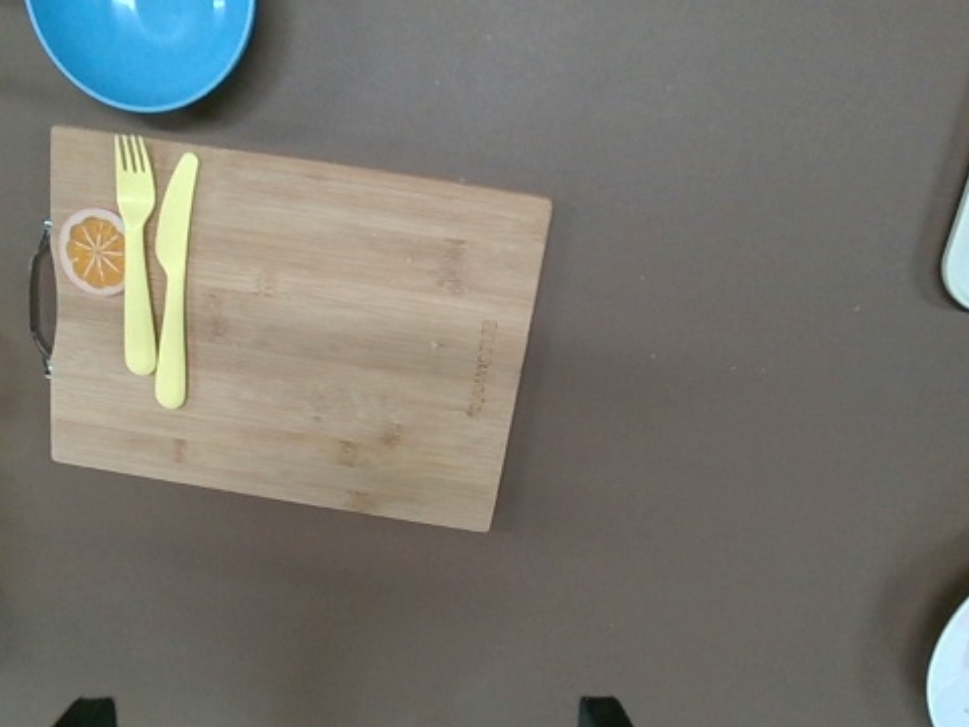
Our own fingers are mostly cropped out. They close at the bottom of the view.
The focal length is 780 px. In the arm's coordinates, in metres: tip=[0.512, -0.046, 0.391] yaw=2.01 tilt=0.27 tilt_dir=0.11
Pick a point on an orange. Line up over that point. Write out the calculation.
Orange: at (91, 248)
Where the gripper would land: (433, 319)
Error right in the picture ≈ -0.228 m
Error up in the picture ≈ 0.050 m
Picture right, in the arm's axes = (cos(yaw), sin(yaw)) = (cos(2.01), sin(2.01)) = (-0.425, 0.905)
Picture up, in the arm's axes = (-sin(yaw), cos(yaw)) = (-0.905, -0.425)
Move = error right · picture right + error up · picture up = -0.228 · (-0.425, 0.905) + 0.050 · (-0.905, -0.425) = (0.052, -0.228) m
Goal = tip + move = (0.512, -0.046) + (0.052, -0.228) = (0.564, -0.274) m
Distance to move = √(0.052² + (-0.228)²) = 0.234 m
Lined up already (within 0.02 m)? 0.234 ≥ 0.02, so no
